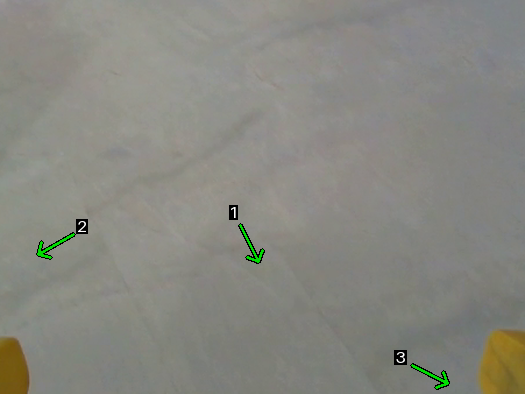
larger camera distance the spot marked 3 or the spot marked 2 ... The spot marked 2
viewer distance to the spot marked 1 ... 0.180 meters
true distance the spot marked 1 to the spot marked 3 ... 0.076 meters
